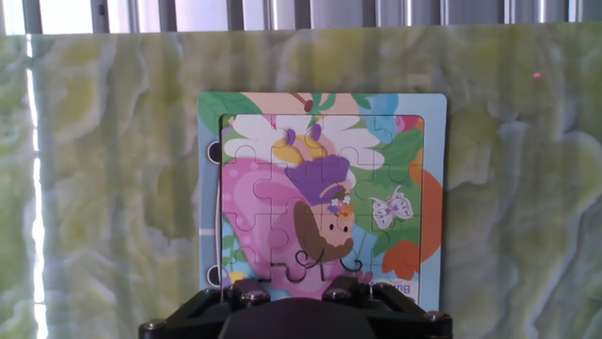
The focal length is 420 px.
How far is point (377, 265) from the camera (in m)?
0.27
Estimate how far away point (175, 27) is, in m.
0.26
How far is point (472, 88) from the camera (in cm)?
26.0
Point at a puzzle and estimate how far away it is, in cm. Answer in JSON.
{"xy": [329, 189], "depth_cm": 26.0}
